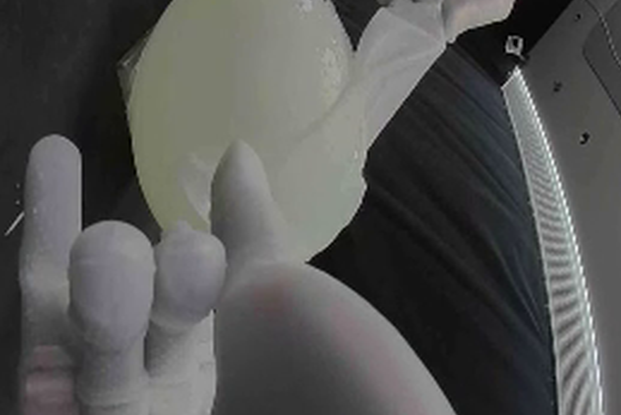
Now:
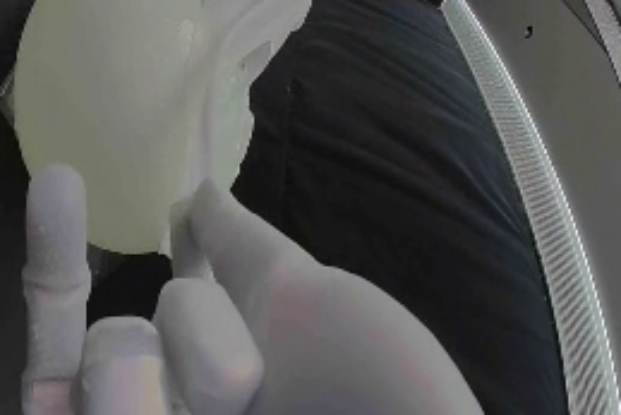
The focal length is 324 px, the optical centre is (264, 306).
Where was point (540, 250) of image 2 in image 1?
[556, 354]
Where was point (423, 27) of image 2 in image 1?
[482, 103]
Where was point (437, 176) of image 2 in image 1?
[473, 255]
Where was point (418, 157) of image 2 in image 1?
[459, 231]
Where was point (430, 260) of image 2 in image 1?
[453, 335]
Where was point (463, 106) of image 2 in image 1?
[508, 193]
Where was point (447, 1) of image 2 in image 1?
[510, 84]
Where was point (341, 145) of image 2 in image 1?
[390, 199]
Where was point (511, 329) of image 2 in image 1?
out of view
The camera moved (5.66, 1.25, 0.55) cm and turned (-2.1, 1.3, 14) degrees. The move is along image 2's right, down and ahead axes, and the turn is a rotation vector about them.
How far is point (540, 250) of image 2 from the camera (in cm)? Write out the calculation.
Same point in image 1: (556, 354)
Lens distortion: too large to triangulate
Depth by eye ≈ 119.7 cm
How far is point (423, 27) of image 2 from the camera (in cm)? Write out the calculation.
Same point in image 1: (482, 103)
Lens distortion: too large to triangulate
Depth by eye ≈ 164.0 cm
